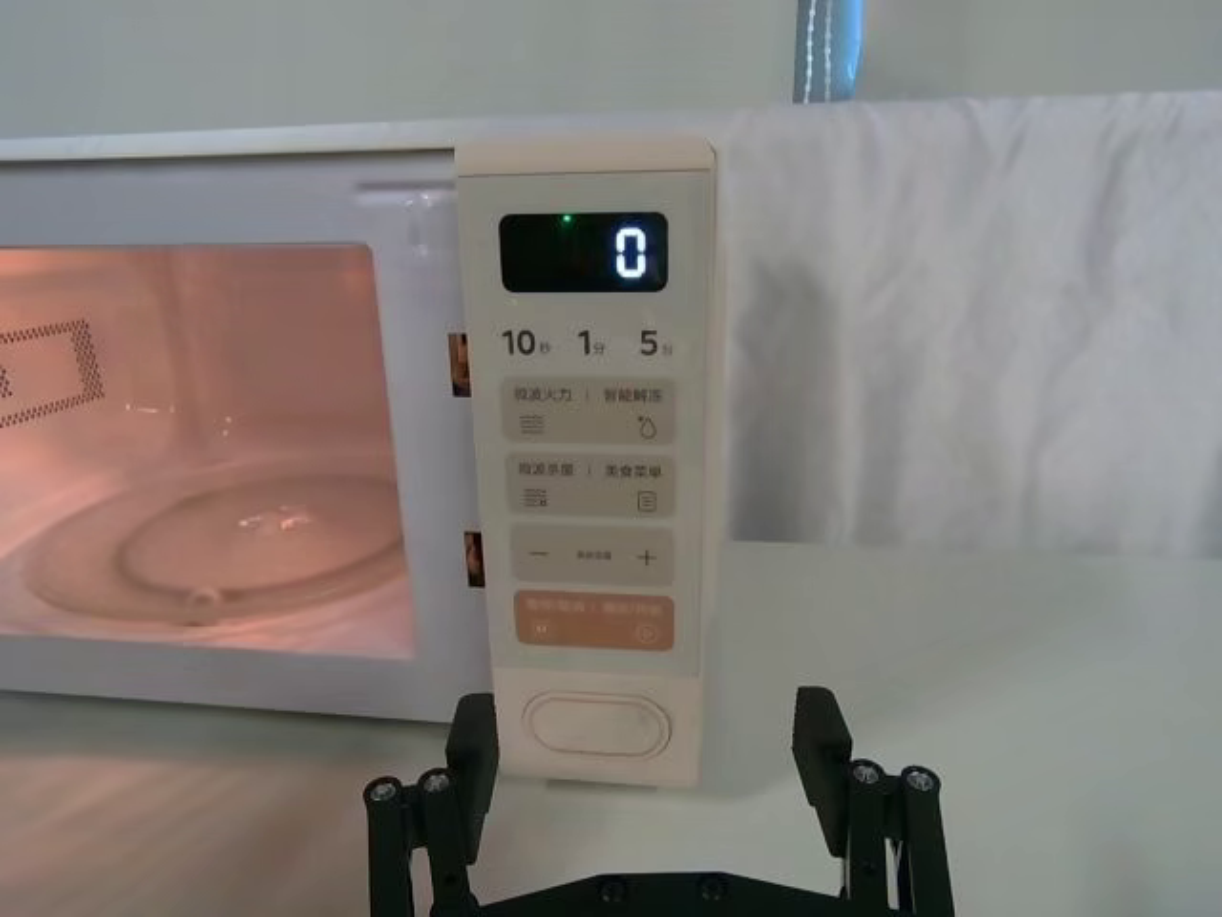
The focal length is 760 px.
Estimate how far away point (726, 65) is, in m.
0.68
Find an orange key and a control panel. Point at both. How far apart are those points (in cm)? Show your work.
Orange key: at (594, 619), depth ≈ 28.0 cm
Control panel: at (587, 461), depth ≈ 26.0 cm
Offset across the image ≈ 5.9 cm
Depth offset = 28.0 - 26.0 = 2.0 cm
Total distance = sqrt(offset across the image^2 + depth offset^2) = sqrt(5.9^2 + 2.0^2) = 6.2 cm
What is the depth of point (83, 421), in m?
0.51
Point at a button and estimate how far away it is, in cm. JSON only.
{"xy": [594, 723], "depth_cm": 29.5}
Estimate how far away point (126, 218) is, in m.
0.25
